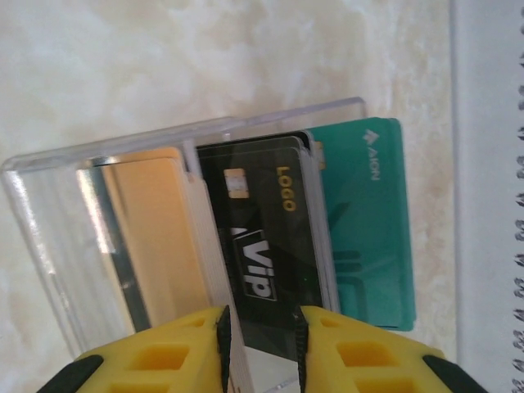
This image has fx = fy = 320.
(1) If the teal card located at (363,172) is towed to the right on screen, is it being pulled toward the black card located at (254,178)?
Solution: No.
(2) To help a person at the camera spot the black card located at (254,178), should I tell them it's right or left of the teal card located at (363,172)?
Solution: Left.
